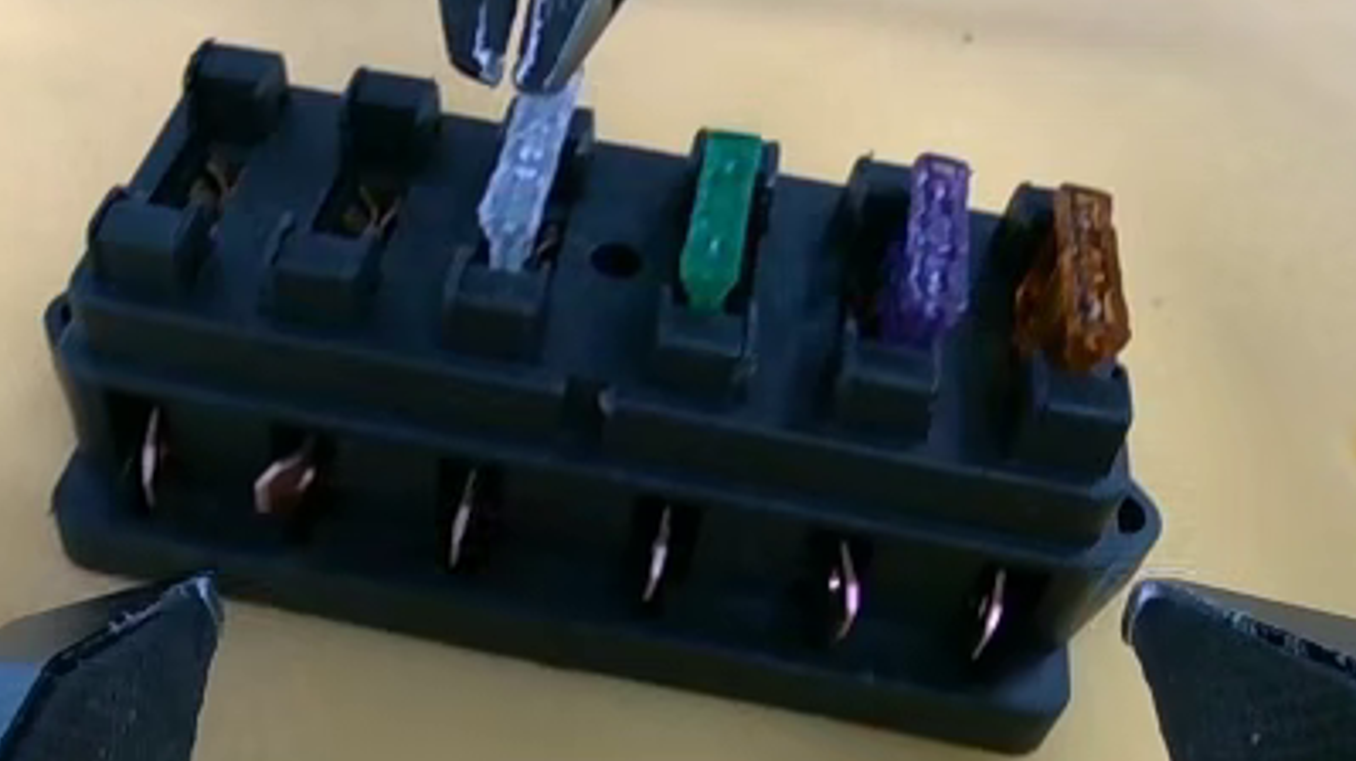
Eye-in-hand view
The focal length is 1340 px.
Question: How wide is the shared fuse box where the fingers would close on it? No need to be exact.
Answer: About 5 centimeters.

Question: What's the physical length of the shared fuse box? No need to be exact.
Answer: About 9 centimeters.

